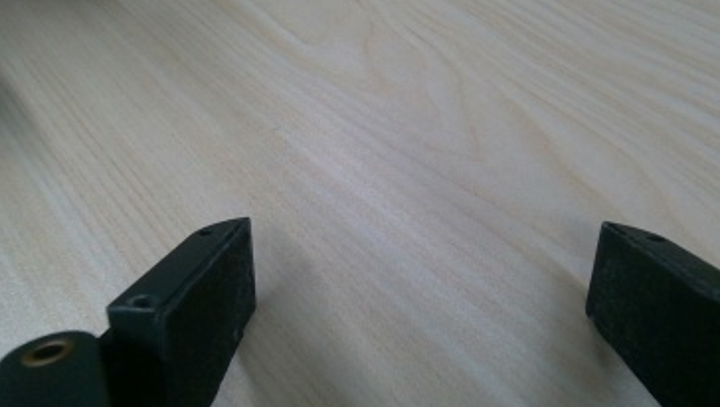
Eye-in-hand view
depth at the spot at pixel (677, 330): 6.4 cm
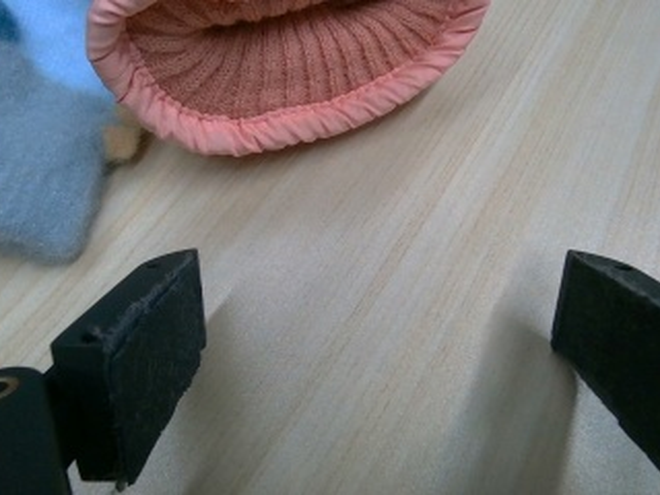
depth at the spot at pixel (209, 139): 11.1 cm
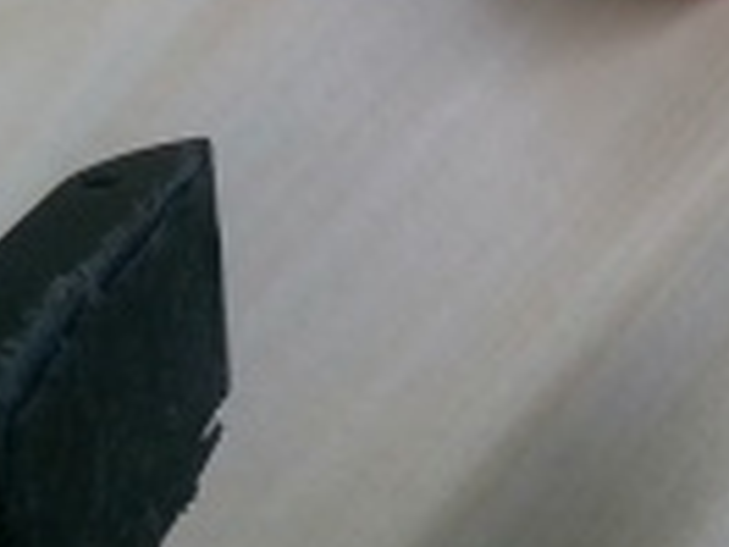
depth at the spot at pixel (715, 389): 15.4 cm
